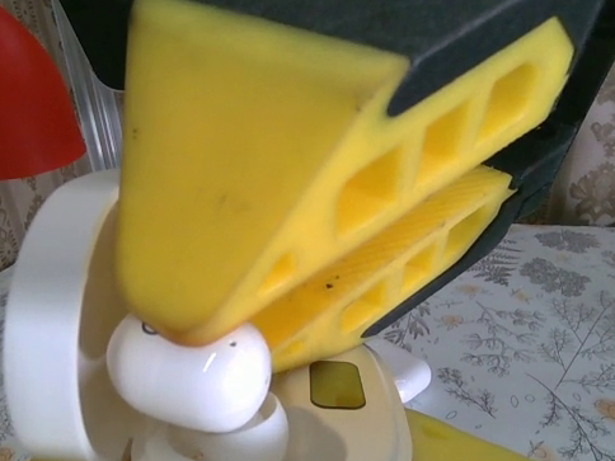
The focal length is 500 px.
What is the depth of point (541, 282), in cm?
46.2
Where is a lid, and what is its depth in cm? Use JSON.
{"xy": [70, 418], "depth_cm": 5.7}
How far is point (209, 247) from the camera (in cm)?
5.4
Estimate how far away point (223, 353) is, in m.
0.058
